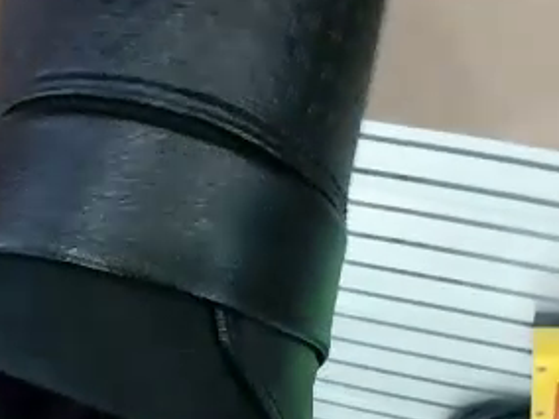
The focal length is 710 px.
- The point at (516,229) is how far from the camera? Measure in millimeters. Roughly is fine. Number only.
= 543
- The point at (217,290): less than 200 mm from camera?
= Yep.
- What's the camera depth reading for the point at (154,95)? Measure in millimeters. Roughly is fine. Number only.
= 98
